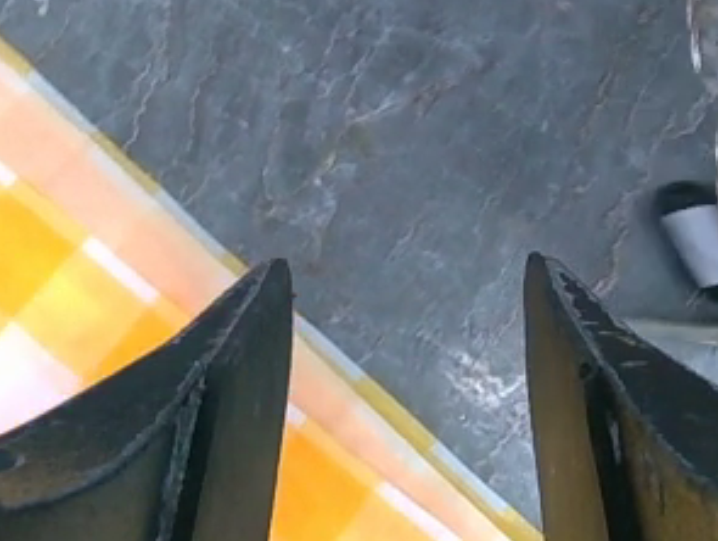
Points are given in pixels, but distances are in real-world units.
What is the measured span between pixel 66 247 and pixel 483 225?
0.12 m

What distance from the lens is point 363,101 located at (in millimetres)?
289

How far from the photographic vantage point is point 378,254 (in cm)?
28.0

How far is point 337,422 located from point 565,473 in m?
0.15

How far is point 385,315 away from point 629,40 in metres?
0.12

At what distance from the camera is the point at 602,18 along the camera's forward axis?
0.987ft

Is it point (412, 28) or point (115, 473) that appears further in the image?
point (412, 28)

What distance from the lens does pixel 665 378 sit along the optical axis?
0.10 m

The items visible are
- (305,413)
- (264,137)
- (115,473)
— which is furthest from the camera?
(264,137)

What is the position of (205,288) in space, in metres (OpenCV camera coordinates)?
(-0.042, 0.005, 0.270)

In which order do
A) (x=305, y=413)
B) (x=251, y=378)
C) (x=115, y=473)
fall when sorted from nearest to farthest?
(x=115, y=473) → (x=251, y=378) → (x=305, y=413)

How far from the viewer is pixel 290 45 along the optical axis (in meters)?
0.29

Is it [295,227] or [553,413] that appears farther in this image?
[295,227]

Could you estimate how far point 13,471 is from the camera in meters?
0.07

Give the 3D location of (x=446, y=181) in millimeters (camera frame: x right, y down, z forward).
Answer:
(27, -27, 286)

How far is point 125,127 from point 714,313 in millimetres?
184

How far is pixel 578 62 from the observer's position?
297 mm

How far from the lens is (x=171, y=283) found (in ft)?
0.89

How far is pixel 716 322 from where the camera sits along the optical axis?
0.930 feet

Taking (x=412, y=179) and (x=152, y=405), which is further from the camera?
(x=412, y=179)

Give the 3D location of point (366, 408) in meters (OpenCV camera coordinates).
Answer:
(0.002, 0.037, 0.267)

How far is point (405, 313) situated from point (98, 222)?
9.0 centimetres

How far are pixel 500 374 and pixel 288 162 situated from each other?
0.09m
